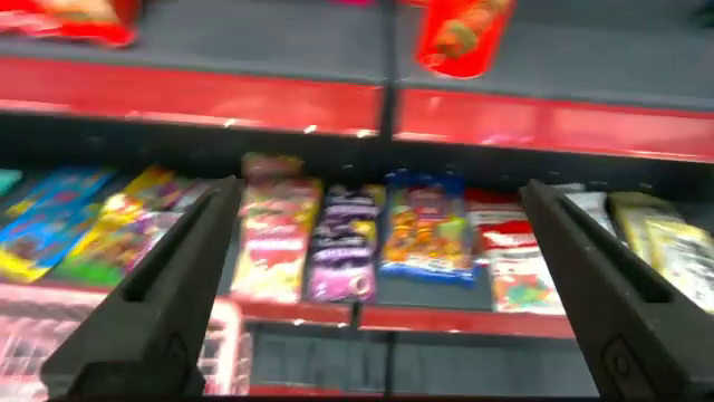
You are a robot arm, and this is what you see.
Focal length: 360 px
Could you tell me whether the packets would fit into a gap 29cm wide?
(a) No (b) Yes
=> b
